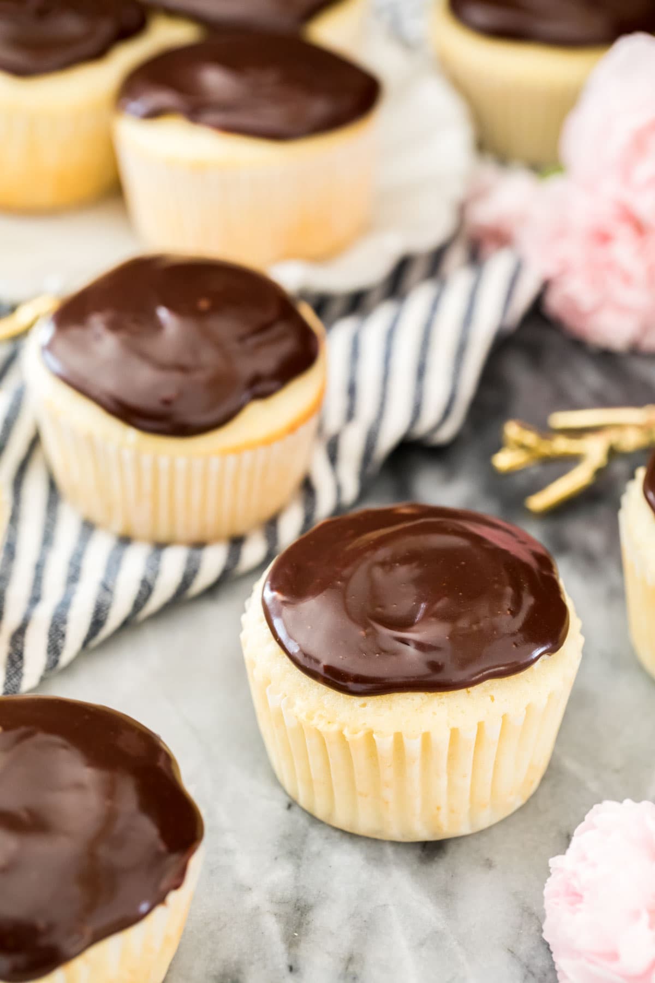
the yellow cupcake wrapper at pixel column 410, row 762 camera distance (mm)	361
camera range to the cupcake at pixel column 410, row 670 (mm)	354
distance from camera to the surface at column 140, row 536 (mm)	445
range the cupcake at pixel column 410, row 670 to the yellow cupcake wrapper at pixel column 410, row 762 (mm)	20
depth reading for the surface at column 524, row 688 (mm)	362
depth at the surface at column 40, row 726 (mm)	338
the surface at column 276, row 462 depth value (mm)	435
